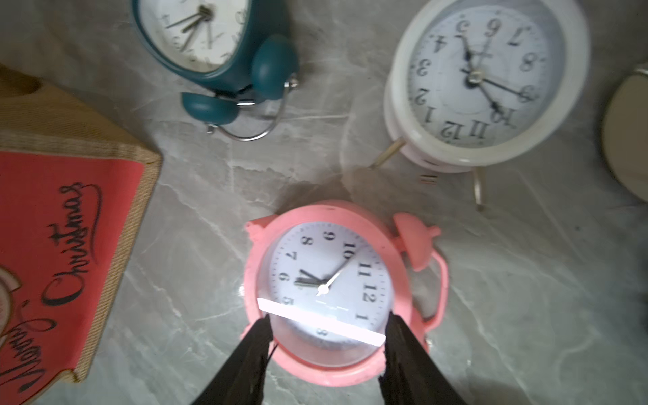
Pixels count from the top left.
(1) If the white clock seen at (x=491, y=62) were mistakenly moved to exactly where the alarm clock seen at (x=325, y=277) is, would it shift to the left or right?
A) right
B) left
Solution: B) left
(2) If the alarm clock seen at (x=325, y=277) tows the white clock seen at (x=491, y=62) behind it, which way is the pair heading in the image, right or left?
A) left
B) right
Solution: A) left
